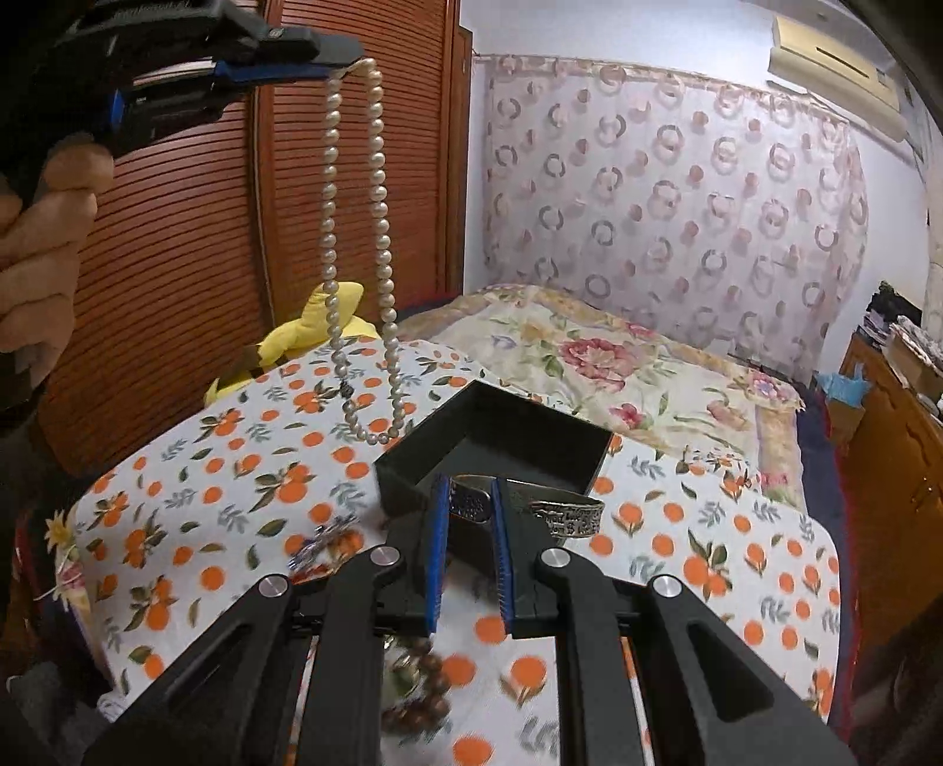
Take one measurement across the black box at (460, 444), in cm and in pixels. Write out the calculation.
True size ≈ 16.5 cm
Endpoints: (383, 454), (604, 428)
Size in pixels = sqrt((604 - 383)^2 + (454 - 428)^2) = 223 px
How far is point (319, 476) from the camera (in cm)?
29.1
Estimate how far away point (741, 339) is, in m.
1.585
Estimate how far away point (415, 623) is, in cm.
6.7
